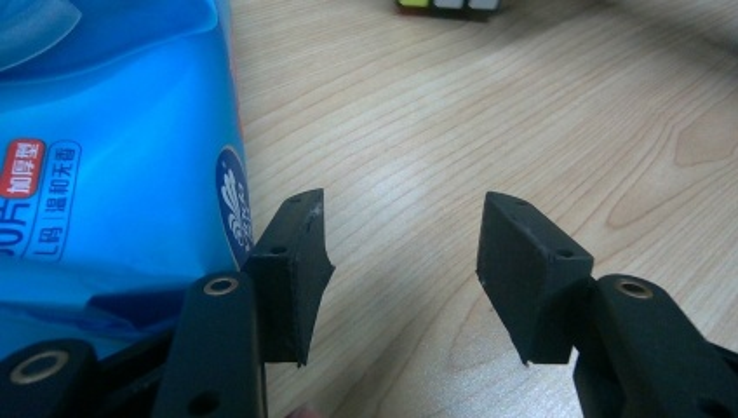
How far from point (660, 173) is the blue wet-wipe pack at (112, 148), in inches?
Straight line: 8.1 in.
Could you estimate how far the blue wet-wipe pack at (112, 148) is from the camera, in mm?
79 mm, roughly.
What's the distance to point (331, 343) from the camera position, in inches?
I'd say 4.5 in.
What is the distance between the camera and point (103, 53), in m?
The camera is 0.089 m from point (103, 53).
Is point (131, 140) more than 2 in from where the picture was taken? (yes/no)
Yes.
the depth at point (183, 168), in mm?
The camera is 84 mm from point (183, 168).
